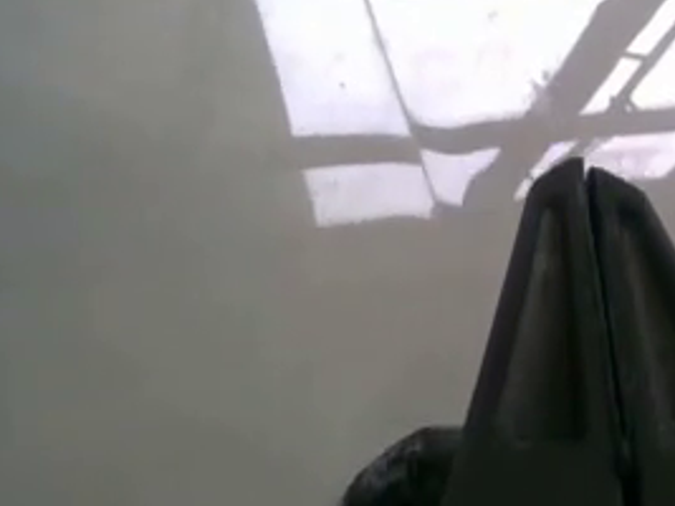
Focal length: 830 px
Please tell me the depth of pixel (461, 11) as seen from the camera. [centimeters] Roughly 99 centimeters
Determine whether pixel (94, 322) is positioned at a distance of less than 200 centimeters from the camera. Yes
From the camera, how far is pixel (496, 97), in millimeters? Roughly 960 millimeters
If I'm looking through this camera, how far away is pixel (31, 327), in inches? Roughly 31 inches
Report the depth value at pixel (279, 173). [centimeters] Roughly 87 centimeters
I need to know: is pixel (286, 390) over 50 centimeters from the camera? Yes
